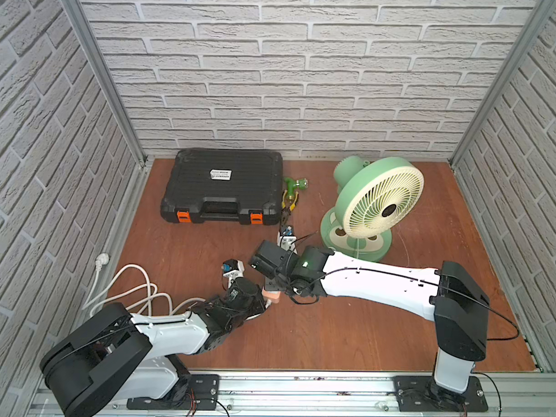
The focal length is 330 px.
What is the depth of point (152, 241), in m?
1.01
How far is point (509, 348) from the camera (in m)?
0.83
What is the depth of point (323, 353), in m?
0.82
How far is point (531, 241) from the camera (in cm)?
89.3
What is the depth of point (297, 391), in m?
0.77
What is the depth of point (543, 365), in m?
0.84
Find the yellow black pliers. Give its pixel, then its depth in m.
(286, 210), 1.071 m
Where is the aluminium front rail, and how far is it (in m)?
(310, 416), 0.725 m
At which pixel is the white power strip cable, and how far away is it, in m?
(101, 260), 0.987 m
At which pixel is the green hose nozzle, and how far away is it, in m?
(301, 184), 1.117 m
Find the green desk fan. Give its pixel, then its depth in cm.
(372, 200), 76.9 cm
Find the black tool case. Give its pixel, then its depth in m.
(229, 185), 1.059 m
